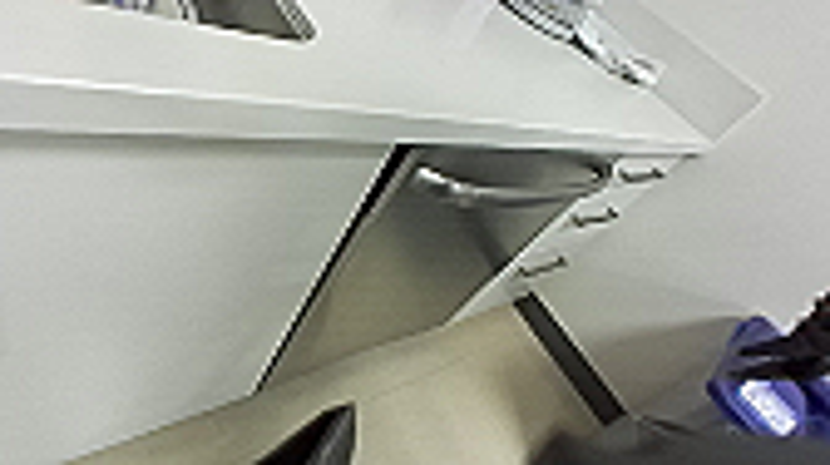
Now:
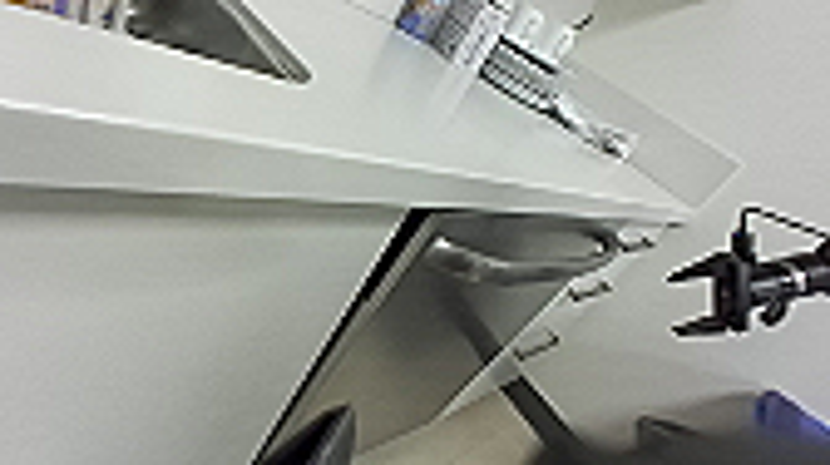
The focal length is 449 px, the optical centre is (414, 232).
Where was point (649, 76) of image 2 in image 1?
[685, 0]
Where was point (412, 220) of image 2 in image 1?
[398, 153]
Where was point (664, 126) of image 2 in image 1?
[694, 54]
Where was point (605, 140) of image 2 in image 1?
[628, 72]
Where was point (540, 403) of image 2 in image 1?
[548, 317]
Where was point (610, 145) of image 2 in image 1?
[633, 76]
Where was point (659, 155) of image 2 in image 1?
[685, 85]
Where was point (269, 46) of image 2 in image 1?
[283, 2]
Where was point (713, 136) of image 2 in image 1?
[743, 66]
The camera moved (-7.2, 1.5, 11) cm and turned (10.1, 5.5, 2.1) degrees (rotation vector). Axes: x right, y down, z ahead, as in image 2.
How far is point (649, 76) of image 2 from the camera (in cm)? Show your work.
In image 1: (685, 0)
Lens distortion: small
With the camera's turn undone = (685, 0) rotated by (-10.1, -5.5, -2.1) degrees = (607, 93)
Parallax in x = 607 - 649 = -42 px
Pixels from centre = 607 - 414 = 193 px
Depth = (focal length * move right - pixels from centre * move ahead) / parallax = (449 * (-7.2) - 193 * 11) / (-42) = (-3232.8 - 2123) / (-42) = -5355.8 / (-42) = 127.5 cm
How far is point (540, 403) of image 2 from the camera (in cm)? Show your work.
In image 1: (548, 317)
Lens distortion: small
With the camera's turn undone = (548, 317) rotated by (-10.1, -5.5, -2.1) degrees = (512, 395)
Parallax in x = 512 - 540 = -28 px
Pixels from centre = 512 - 414 = 98 px
Depth = (focal length * move right - pixels from centre * move ahead) / parallax = (449 * (-7.2) - 98 * 11) / (-28) = (-3232.8 - 1078) / (-28) = -4310.8 / (-28) = 154.0 cm
